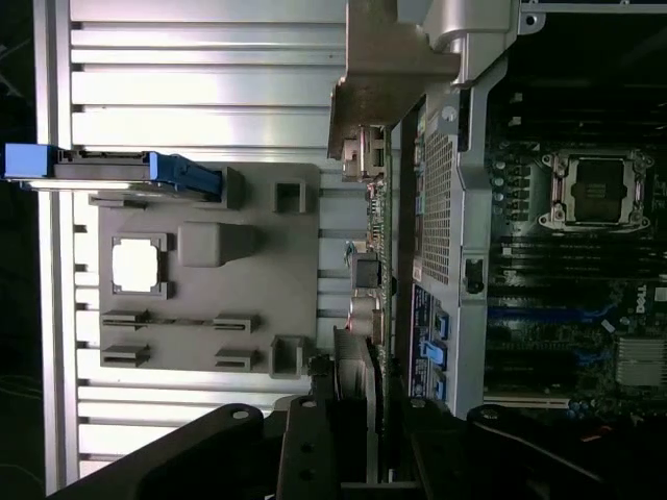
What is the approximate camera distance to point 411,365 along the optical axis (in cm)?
39.3

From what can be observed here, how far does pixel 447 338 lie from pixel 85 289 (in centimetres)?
36.2

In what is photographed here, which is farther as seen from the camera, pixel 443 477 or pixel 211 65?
pixel 211 65

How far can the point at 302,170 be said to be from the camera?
0.395 metres

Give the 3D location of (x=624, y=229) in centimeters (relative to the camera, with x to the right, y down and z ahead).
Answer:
(26.9, -2.4, 37.4)

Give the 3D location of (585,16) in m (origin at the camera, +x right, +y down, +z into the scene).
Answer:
(0.143, -0.135, 0.229)

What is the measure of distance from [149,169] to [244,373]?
0.783 ft

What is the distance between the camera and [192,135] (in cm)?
40.2

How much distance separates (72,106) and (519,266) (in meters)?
0.463

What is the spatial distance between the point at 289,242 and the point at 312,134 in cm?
10.6

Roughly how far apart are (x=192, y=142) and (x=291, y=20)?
0.495ft

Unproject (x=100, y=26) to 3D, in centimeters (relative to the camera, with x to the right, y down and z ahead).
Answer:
(-23.0, -22.7, 40.3)

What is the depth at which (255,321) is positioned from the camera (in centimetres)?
40.5

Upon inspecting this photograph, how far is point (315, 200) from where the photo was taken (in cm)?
39.7

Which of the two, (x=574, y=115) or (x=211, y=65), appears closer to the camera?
(x=574, y=115)

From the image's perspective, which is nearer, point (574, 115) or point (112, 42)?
point (574, 115)

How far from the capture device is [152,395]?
41.9cm

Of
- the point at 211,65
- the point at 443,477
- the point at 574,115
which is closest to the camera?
the point at 443,477

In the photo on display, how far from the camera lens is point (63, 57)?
1.319 feet

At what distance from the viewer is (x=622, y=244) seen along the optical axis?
1.230 feet

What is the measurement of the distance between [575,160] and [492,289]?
0.138 metres

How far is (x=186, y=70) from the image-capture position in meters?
0.398

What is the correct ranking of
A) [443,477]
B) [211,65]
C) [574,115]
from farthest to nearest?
1. [211,65]
2. [574,115]
3. [443,477]
